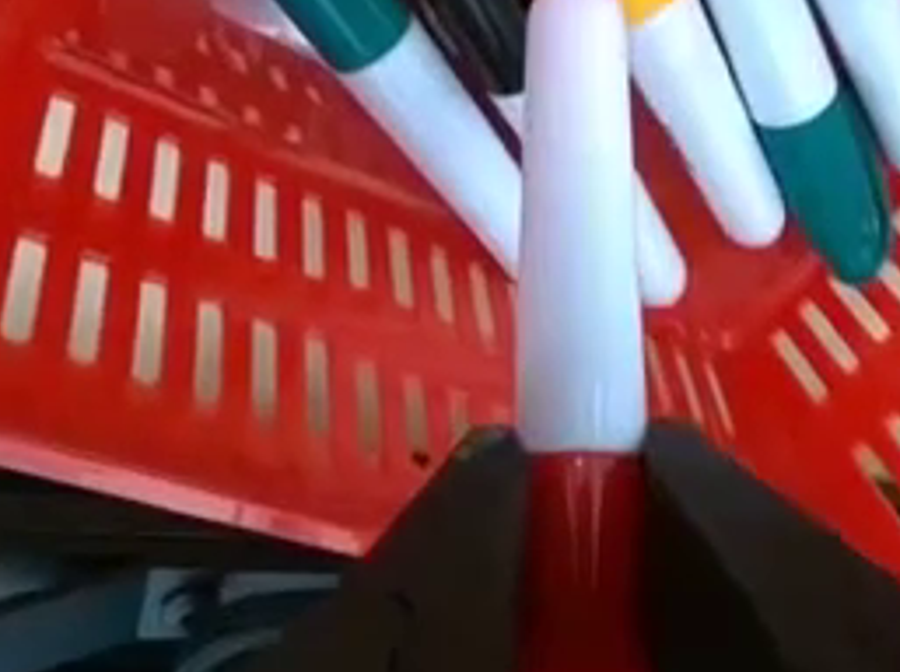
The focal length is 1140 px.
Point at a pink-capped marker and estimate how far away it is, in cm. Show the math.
Location: (583, 250)
Edges: (518, 435), (640, 428)
Span in pixels = sqrt((640 - 518)^2 + (435 - 428)^2) = 122 px
True span: about 1.0 cm
Depth = focal length * true span / span in pixels = 1140 * 1.0 / 122 = 9.3 cm
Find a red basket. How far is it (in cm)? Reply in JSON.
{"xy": [148, 299], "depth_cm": 11.6}
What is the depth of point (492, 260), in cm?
15.9
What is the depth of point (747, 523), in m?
0.081
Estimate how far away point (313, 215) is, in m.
0.145
